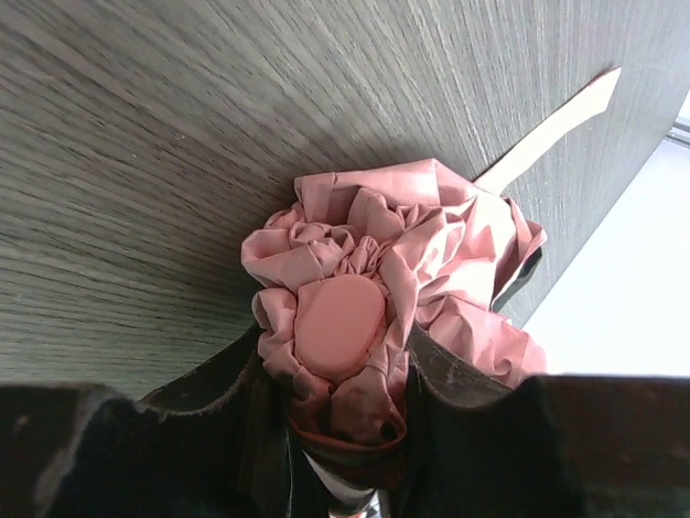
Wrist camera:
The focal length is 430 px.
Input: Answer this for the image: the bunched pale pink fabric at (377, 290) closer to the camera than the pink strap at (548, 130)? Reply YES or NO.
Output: YES
